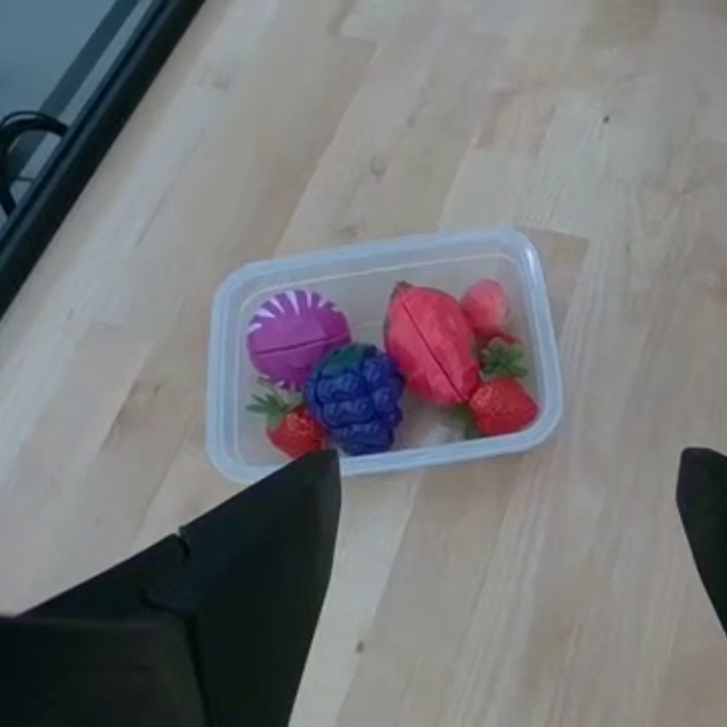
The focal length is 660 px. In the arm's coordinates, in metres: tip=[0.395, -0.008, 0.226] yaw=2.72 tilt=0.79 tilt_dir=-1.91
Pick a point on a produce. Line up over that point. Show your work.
Produce: at (354, 382)
Spot straight below the gripper: (518, 609)
Offset right in the image ≈ -0.074 m
Offset up in the image ≈ 0.098 m
Image right, in the arm's axes = (cos(yaw), sin(yaw)) = (cos(2.72), sin(2.72)) = (-0.912, 0.409)
Image up, in the arm's axes = (-sin(yaw), cos(yaw)) = (-0.409, -0.912)
Move = offset right * image right + offset up * image up = -0.074 * (-0.912, 0.409) + 0.098 * (-0.409, -0.912) = (0.027, -0.120) m
Target = tip + move = (0.395, -0.008) + (0.027, -0.120) = (0.422, -0.128) m
Length of the move = sqrt(0.027^2 + (-0.120)^2) = 0.123 m
Lined up to begin with (within 0.02 m)? 0.123 >= 0.02, so no
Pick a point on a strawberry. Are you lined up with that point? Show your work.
Strawberry: at (295, 433)
Spot straight below the gripper: (518, 609)
Offset right in the image ≈ -0.111 m
Offset up in the image ≈ 0.084 m
Image right, in the arm's axes = (cos(yaw), sin(yaw)) = (cos(2.72), sin(2.72)) = (-0.912, 0.409)
Image up, in the arm's axes = (-sin(yaw), cos(yaw)) = (-0.409, -0.912)
Move = offset right * image right + offset up * image up = -0.111 * (-0.912, 0.409) + 0.084 * (-0.409, -0.912) = (0.067, -0.122) m
Target = tip + move = (0.395, -0.008) + (0.067, -0.122) = (0.462, -0.130) m
Length of the move = sqrt(0.067^2 + (-0.122)^2) = 0.139 m
Lined up (within 0.02 m)? 0.139 >= 0.02, so no
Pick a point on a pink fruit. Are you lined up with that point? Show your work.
Pink fruit: at (299, 330)
Spot straight below the gripper: (518, 609)
Offset right in the image ≈ -0.108 m
Offset up in the image ≈ 0.133 m
Image right, in the arm's axes = (cos(yaw), sin(yaw)) = (cos(2.72), sin(2.72)) = (-0.912, 0.409)
Image up, in the arm's axes = (-sin(yaw), cos(yaw)) = (-0.409, -0.912)
Move = offset right * image right + offset up * image up = -0.108 * (-0.912, 0.409) + 0.133 * (-0.409, -0.912) = (0.044, -0.165) m
Target = tip + move = (0.395, -0.008) + (0.044, -0.165) = (0.439, -0.173) m
Length of the move = sqrt(0.044^2 + (-0.165)^2) = 0.171 m
Lined up (within 0.02 m)? 0.171 >= 0.02, so no
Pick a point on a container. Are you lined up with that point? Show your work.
Container: at (443, 261)
Spot straight below the gripper: (518, 609)
Offset right in the image ≈ -0.034 m
Offset up in the image ≈ 0.176 m
Image right, in the arm's axes = (cos(yaw), sin(yaw)) = (cos(2.72), sin(2.72)) = (-0.912, 0.409)
Image up, in the arm's axes = (-sin(yaw), cos(yaw)) = (-0.409, -0.912)
Move = offset right * image right + offset up * image up = -0.034 * (-0.912, 0.409) + 0.176 * (-0.409, -0.912) = (-0.041, -0.174) m
Target = tip + move = (0.395, -0.008) + (-0.041, -0.174) = (0.354, -0.182) m
Length of the move = sqrt((-0.041)^2 + (-0.174)^2) = 0.179 m
Lined up (within 0.02 m)? 0.179 >= 0.02, so no
